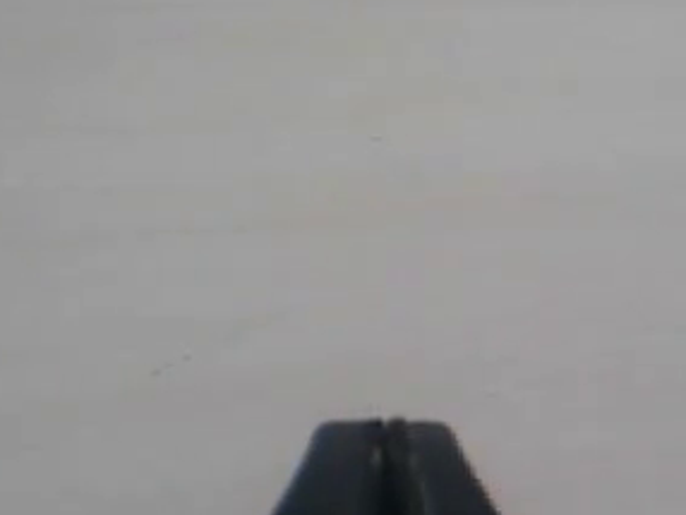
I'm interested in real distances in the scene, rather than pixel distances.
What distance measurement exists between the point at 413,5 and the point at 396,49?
1.71 inches

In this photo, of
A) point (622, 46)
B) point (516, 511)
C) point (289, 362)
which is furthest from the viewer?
point (622, 46)

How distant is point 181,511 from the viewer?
0.333m

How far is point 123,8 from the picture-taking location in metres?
0.574

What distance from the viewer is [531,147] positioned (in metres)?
0.471

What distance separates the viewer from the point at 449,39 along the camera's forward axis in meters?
0.545

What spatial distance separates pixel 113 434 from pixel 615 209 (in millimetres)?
201

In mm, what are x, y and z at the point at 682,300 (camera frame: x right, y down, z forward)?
(115, 15, 397)

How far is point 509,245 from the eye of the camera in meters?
0.422

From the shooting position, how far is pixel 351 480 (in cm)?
10.2

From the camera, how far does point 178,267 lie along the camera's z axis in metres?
0.416

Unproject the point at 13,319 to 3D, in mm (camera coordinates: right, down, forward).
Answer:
(-109, 20, 397)

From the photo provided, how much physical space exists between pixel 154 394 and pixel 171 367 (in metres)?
0.012

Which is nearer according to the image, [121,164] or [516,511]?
[516,511]

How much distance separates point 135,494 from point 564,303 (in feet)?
0.506

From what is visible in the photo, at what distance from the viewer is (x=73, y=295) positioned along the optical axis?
15.98 inches

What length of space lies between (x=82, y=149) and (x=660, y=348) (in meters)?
0.240

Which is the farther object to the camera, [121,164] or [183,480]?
[121,164]

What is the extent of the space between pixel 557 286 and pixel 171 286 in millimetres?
133

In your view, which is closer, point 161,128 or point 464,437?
point 464,437

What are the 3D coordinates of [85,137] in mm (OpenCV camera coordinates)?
(-105, -49, 483)

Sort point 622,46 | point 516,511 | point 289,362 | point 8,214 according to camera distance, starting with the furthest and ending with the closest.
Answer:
point 622,46
point 8,214
point 289,362
point 516,511

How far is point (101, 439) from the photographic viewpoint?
354 mm
